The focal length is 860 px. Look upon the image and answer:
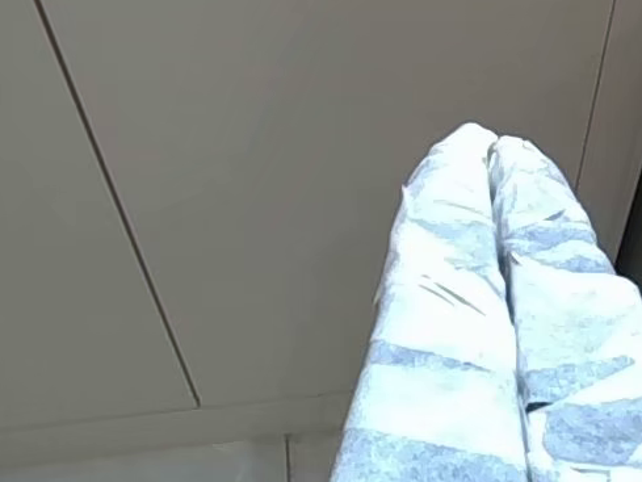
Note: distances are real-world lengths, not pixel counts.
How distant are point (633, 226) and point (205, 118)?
49.9 centimetres

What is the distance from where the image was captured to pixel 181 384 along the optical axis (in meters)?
1.117

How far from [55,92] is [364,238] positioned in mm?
342

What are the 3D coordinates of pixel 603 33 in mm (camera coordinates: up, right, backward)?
(181, 241, -725)

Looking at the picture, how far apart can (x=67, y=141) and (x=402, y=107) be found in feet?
0.955

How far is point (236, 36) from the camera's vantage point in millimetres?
694

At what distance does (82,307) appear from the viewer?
96.6cm

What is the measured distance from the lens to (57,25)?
673 millimetres

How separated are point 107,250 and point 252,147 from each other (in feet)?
0.661

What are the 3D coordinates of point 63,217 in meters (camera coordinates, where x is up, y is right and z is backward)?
(0.025, -0.244, -0.848)

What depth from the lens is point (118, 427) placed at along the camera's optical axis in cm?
118.8

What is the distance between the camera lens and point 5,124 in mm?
749

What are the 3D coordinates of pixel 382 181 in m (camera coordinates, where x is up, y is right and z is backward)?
(0.060, 0.057, -0.843)

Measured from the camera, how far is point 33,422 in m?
1.152

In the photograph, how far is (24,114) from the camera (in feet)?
2.435

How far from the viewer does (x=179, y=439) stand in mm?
1233

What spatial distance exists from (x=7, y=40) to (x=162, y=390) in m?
0.560

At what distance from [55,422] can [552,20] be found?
811mm
